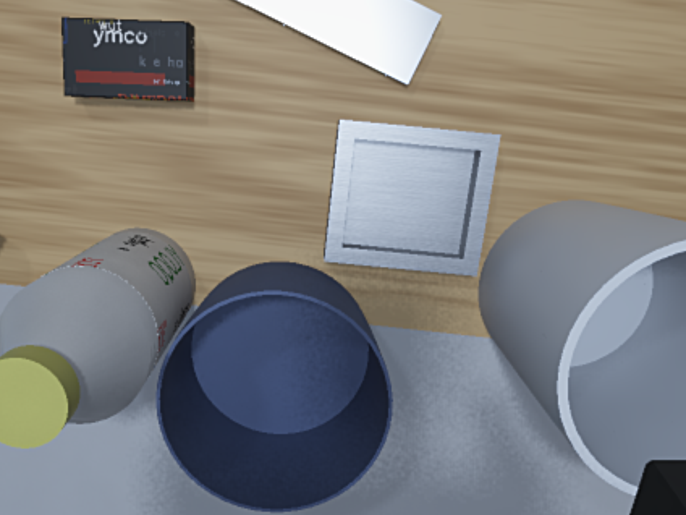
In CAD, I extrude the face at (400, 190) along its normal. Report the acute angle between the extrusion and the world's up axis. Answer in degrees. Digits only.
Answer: 0
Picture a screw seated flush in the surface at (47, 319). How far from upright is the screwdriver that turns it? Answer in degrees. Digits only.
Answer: 64
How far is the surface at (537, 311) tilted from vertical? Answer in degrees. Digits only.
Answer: 1
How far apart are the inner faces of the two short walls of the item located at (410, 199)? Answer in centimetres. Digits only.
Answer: 6
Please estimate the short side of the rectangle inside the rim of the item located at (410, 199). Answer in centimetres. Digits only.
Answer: 5
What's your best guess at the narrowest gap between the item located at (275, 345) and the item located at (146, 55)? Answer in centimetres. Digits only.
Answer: 9
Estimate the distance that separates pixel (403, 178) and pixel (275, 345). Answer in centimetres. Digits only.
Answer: 11
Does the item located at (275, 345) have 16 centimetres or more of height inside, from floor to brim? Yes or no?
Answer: no
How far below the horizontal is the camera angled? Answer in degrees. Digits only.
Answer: 79
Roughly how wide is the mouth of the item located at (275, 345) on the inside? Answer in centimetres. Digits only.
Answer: 10
